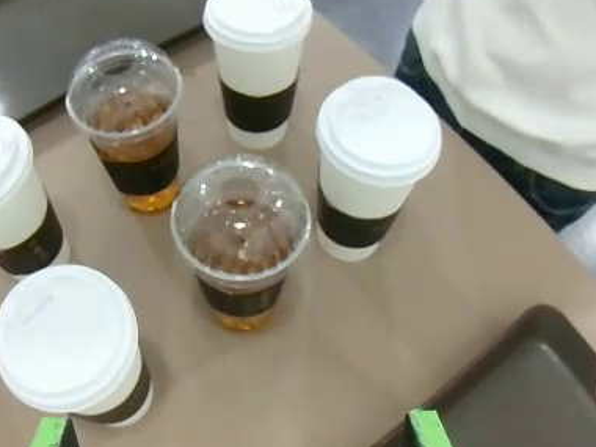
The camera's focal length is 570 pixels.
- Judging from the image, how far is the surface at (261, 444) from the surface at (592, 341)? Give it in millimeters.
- 334 mm
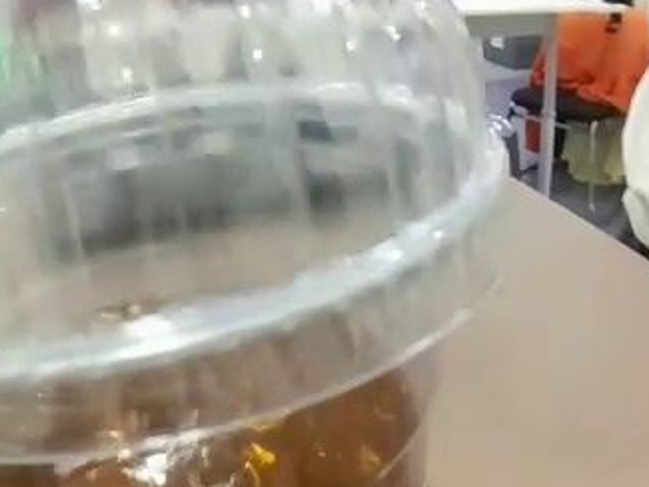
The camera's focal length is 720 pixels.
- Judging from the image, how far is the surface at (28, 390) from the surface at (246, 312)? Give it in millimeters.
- 21 mm
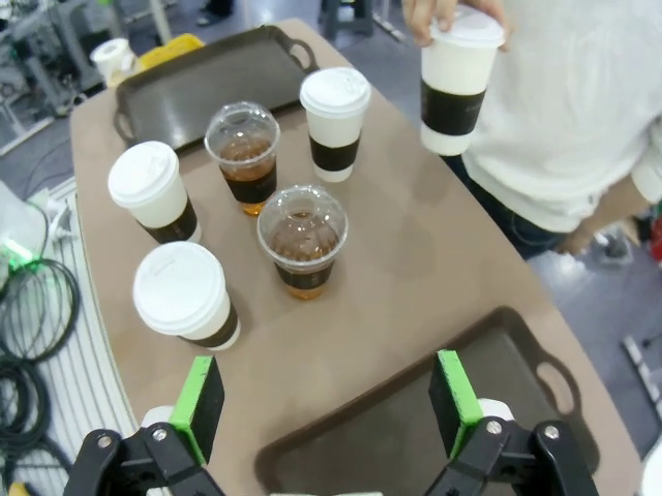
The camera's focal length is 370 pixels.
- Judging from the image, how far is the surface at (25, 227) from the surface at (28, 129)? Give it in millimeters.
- 1973 mm
